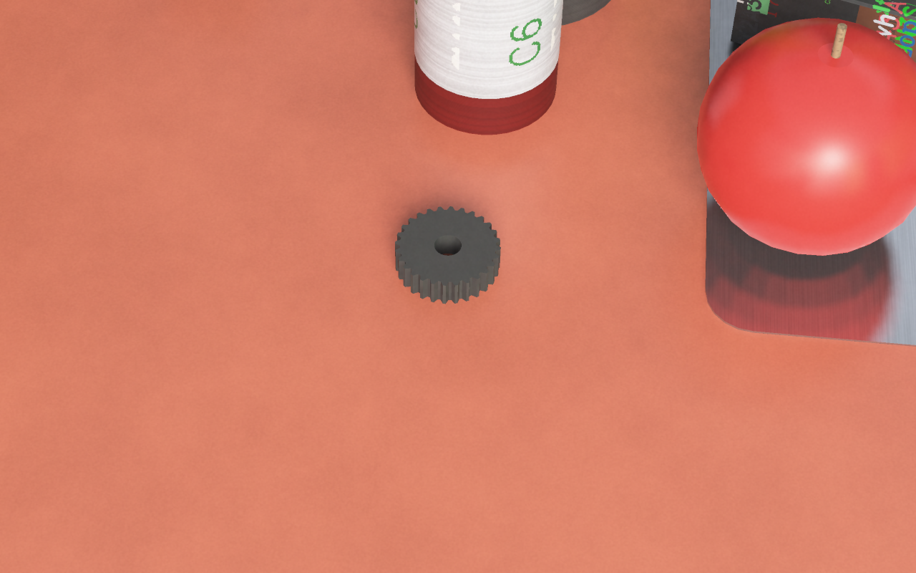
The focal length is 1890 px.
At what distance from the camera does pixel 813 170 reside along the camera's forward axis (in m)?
0.491

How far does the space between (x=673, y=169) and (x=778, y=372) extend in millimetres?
78

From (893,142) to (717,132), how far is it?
0.046 metres

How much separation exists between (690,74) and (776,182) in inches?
3.72

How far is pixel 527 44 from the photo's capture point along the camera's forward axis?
0.539 m

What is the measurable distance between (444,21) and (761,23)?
10.7 cm

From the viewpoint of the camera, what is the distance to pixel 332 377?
1.652 ft

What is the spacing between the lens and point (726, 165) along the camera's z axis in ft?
1.656

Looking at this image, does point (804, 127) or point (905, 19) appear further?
point (905, 19)

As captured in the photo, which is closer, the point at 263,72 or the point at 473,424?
the point at 473,424

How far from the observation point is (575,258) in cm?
53.2

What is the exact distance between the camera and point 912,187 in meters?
0.501

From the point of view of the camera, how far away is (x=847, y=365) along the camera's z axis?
0.509 meters

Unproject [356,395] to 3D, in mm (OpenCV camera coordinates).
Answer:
(-27, 29, 500)

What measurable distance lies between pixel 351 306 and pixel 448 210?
0.040 metres

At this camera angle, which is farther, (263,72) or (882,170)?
(263,72)

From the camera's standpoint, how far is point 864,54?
19.65 inches

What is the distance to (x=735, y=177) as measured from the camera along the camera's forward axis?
504 millimetres

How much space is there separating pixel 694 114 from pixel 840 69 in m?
0.081

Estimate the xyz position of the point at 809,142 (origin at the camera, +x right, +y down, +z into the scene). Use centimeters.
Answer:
(9.1, -3.7, 49.0)

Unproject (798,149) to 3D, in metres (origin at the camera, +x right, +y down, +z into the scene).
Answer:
(0.088, -0.036, 0.490)
